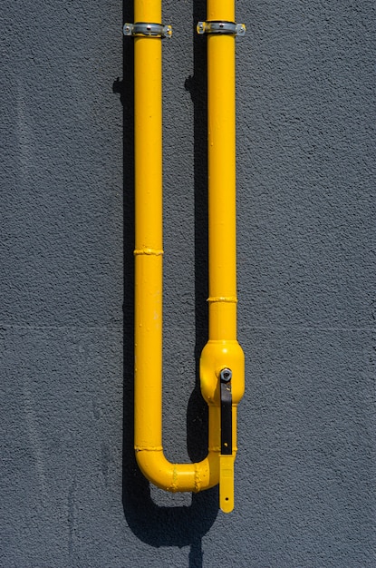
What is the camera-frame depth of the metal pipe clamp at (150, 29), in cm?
236.5
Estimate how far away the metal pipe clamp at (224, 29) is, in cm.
237.5
